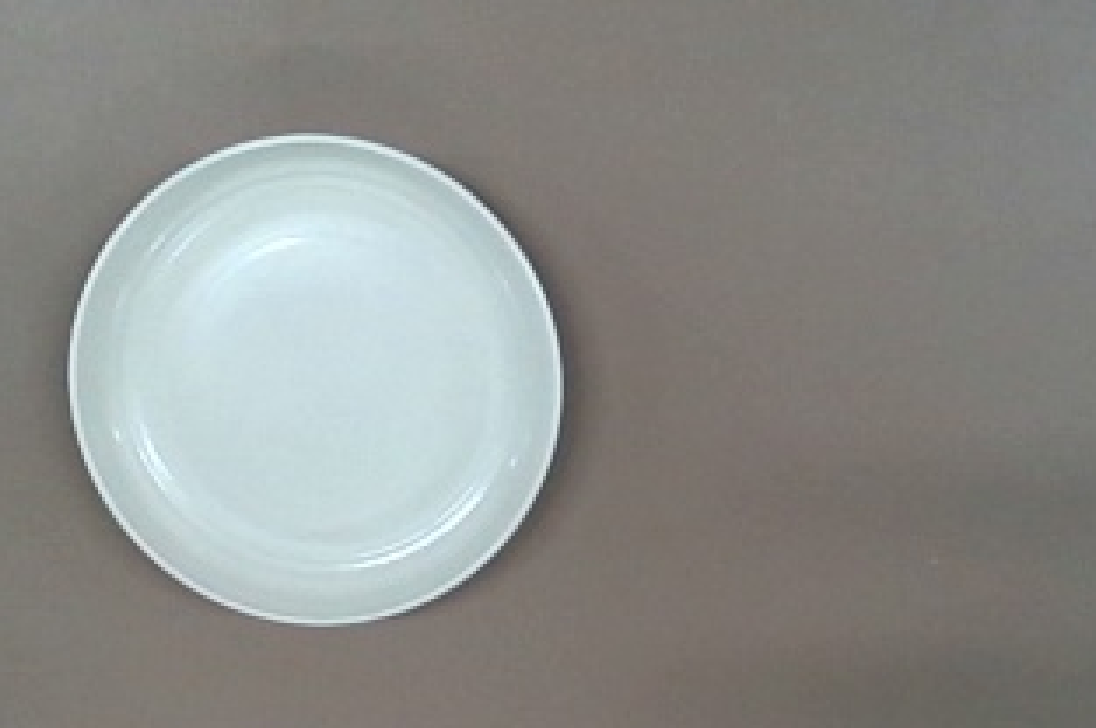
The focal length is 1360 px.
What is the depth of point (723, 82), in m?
0.535
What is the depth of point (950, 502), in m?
0.573
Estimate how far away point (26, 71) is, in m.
0.542
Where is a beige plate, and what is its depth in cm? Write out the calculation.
Location: (316, 379)
Endpoints: (68, 379), (565, 379)
Size in pixels = 565 − 68 = 497 px
True size ≈ 20.1 cm
Distance = focal length × true size / size in pixels = 1360 × 20.1 / 497 = 55.0 cm
